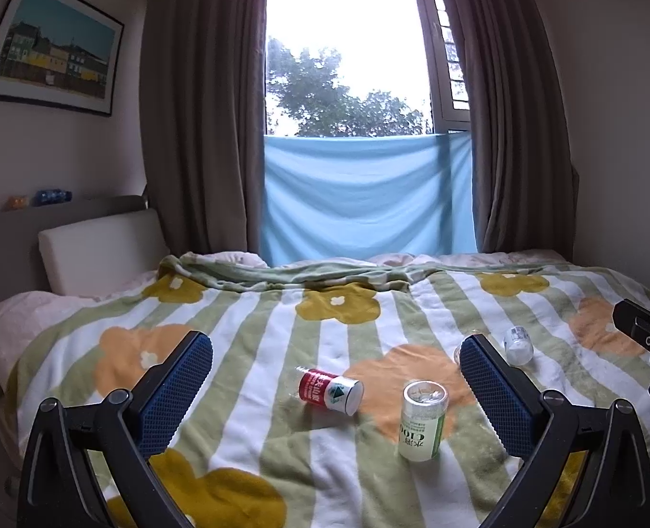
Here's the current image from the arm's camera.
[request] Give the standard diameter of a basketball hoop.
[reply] 18 inches (about 46 cm)
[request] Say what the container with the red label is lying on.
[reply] It is lying on the striped, flowered blanket.
[request] Which one is deeper in the image, the surface at column 169, row 153 or the spot at column 518, row 345? Answer in JSON.
[reply] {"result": "surface at column 169, row 153"}
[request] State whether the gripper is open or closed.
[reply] The gripper is open.
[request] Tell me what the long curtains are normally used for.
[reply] Blocking light and giving privacy
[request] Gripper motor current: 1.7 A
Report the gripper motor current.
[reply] The gripper motor current is 1.7 A.
[request] Find the depth of the red-labelled cup at column 331, row 390. Measure in centimeters. Answer in JSON.
[reply] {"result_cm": 43.3}
